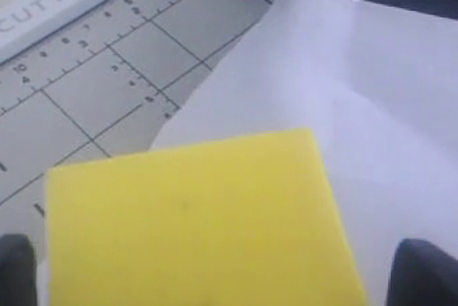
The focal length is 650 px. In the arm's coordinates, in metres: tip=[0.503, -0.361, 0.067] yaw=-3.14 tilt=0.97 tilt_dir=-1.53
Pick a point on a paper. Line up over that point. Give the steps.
Paper: pixel (431, 112)
Spot straight below the gripper: (213, 294)
Error right in the picture ≈ 0.070 m
Error up in the picture ≈ 0.084 m
Picture right, in the arm's axes = (cos(yaw), sin(yaw)) = (cos(-3.14), sin(-3.14)) = (-1.000, -0.002)
Picture up, in the arm's axes = (-sin(yaw), cos(yaw)) = (0.002, -1.000)
Move = error right × picture right + error up × picture up = 0.070 × (-1.000, -0.002) + 0.084 × (0.002, -1.000) = (-0.070, -0.084) m
Goal = tip + move = (0.503, -0.361) + (-0.070, -0.084) = (0.433, -0.445) m
Distance to move = √((-0.070)² + (-0.084)²) = 0.109 m
Lined up before moving (within 0.02 m)? 0.109 ≥ 0.02, so no
